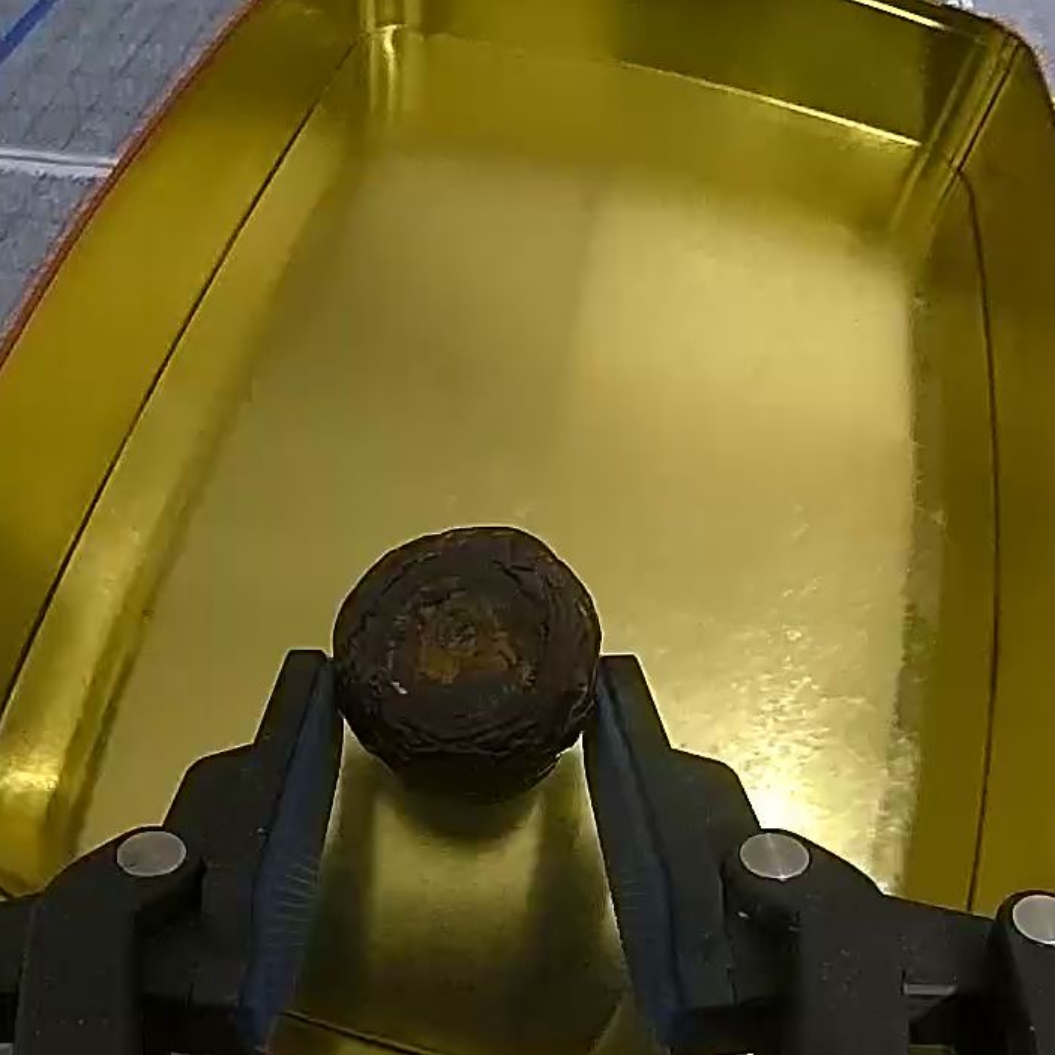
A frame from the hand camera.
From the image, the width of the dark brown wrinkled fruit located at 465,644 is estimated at 0.034 m.
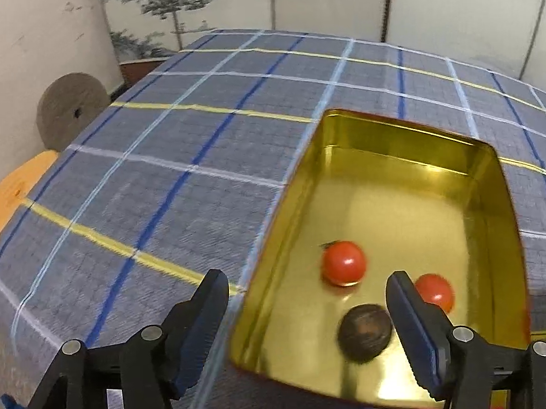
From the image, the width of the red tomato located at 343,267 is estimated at 0.030 m.
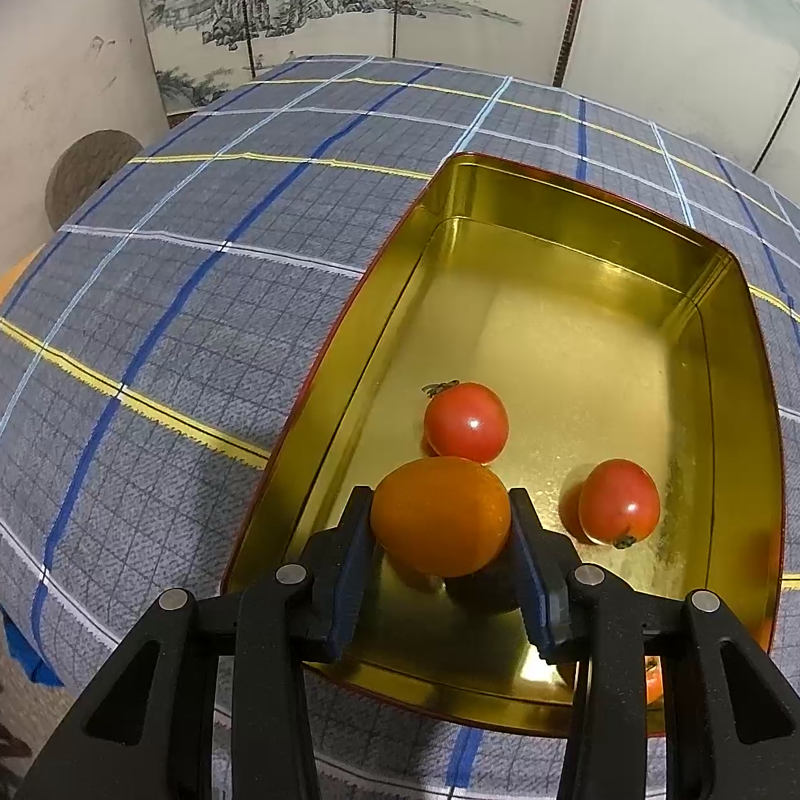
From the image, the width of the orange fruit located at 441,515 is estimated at 0.037 m.
